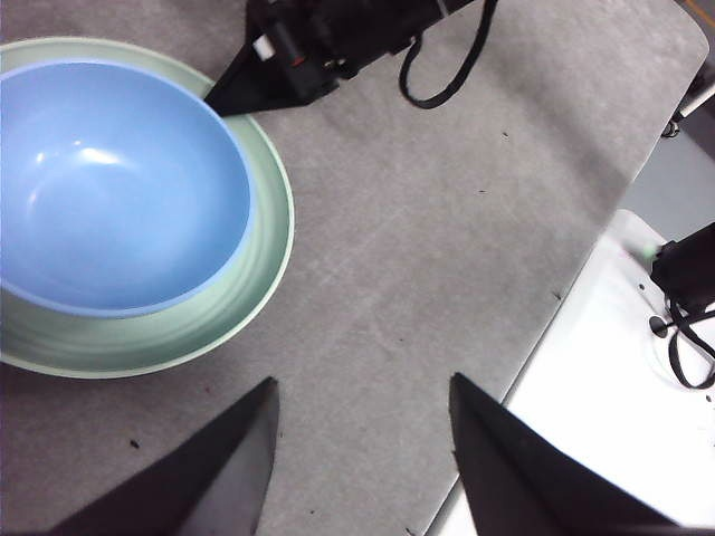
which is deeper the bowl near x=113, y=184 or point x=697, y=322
Point x=697, y=322
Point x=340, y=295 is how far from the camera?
33.8 cm
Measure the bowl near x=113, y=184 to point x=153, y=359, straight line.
10.5 cm
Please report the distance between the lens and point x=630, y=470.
36.9 cm
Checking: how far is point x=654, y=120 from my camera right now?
59.4 cm
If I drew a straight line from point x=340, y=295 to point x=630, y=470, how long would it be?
24.7 cm
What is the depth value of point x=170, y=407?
27.0 cm
